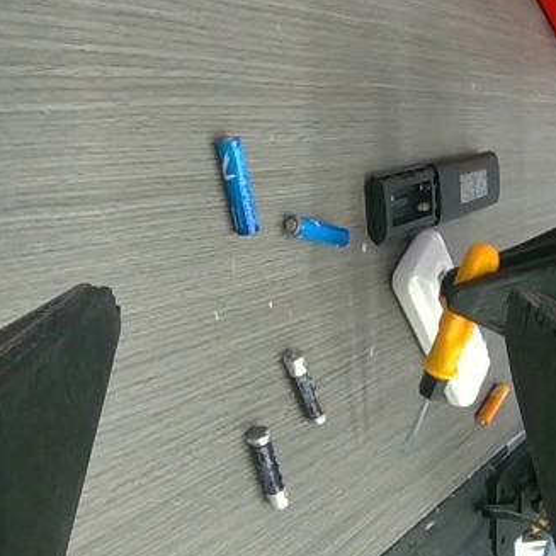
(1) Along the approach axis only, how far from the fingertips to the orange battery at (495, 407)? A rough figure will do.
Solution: The fingertips would draw level with the orange battery at (495, 407) after a forward move of 0.13 meters.
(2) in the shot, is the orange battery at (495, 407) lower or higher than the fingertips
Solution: In the shot, the orange battery at (495, 407) appears lower than the fingertips.
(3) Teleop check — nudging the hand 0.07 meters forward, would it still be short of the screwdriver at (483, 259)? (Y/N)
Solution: Y
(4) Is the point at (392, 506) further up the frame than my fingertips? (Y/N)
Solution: N.
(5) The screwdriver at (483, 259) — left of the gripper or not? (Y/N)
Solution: N
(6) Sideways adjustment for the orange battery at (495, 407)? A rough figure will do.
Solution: The side-to-side move that centers the gripper on the orange battery at (495, 407) is 0.13 meters right.
